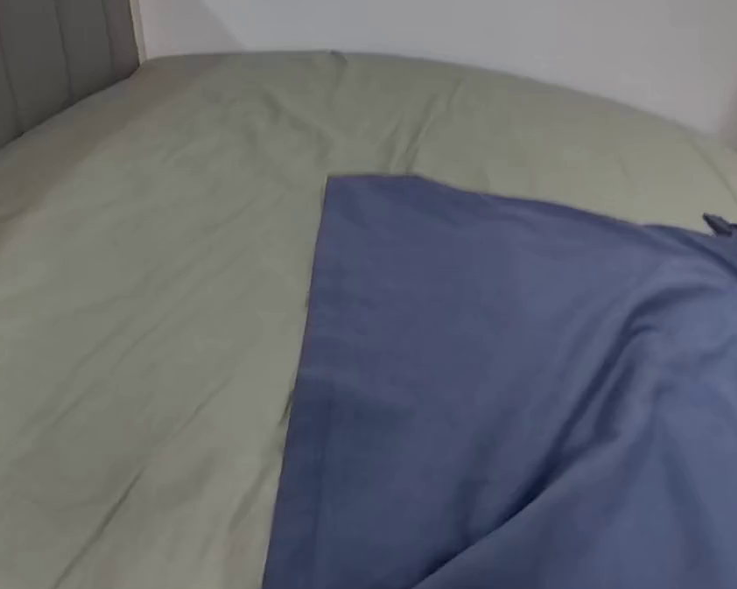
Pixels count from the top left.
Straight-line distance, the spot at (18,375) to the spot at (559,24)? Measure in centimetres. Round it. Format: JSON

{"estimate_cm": 117}

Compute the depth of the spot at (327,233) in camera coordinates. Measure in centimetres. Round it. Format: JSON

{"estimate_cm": 39}

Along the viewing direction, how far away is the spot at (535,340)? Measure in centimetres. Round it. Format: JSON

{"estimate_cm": 31}

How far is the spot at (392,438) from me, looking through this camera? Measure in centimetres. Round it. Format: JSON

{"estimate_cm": 24}

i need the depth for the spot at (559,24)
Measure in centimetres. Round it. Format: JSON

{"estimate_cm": 98}

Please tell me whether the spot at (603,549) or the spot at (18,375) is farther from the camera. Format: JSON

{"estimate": "spot at (18,375)"}

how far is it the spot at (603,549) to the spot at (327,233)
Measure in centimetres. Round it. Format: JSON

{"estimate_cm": 28}

